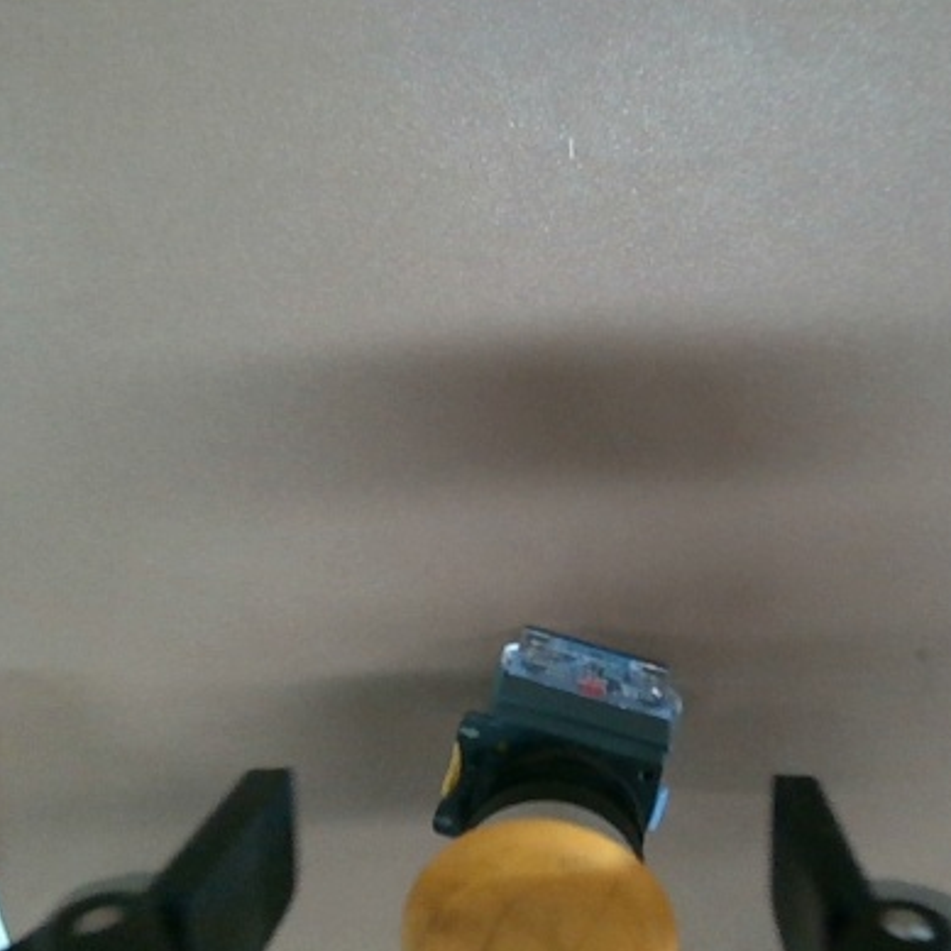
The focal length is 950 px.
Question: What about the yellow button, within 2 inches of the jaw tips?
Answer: Yes.

